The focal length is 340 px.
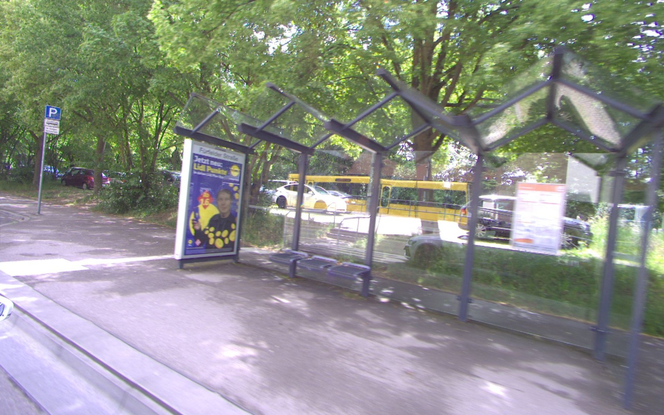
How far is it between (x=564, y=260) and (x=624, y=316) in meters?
2.46

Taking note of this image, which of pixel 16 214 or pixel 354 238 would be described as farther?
pixel 16 214

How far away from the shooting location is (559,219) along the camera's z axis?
4.16 m

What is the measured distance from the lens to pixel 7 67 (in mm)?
11652

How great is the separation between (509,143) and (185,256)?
5302mm

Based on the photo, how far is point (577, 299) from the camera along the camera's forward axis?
258 inches

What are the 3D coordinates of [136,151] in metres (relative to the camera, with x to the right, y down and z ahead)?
(-9.23, -2.95, 16.00)

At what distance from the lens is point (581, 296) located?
22.1 ft

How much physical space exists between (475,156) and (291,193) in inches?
654

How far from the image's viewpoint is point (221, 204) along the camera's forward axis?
6.51 m

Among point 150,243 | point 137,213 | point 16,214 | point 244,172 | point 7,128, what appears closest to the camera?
point 244,172

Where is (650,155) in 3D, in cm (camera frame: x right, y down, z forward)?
(259, -48, 278)

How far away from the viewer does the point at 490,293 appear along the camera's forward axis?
6.71 metres

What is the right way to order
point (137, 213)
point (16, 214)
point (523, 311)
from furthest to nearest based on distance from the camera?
1. point (137, 213)
2. point (16, 214)
3. point (523, 311)

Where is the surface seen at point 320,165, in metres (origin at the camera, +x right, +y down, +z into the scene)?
(-1.41, -5.48, 37.83)

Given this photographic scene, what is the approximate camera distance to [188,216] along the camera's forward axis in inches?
233

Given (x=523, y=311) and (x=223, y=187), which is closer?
(x=523, y=311)

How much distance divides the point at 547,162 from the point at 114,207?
15543 mm

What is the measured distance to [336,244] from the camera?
411 inches

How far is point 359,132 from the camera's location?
453cm

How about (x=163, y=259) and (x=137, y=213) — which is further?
(x=137, y=213)

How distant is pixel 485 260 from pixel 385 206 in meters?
20.3

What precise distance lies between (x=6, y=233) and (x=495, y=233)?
1437cm
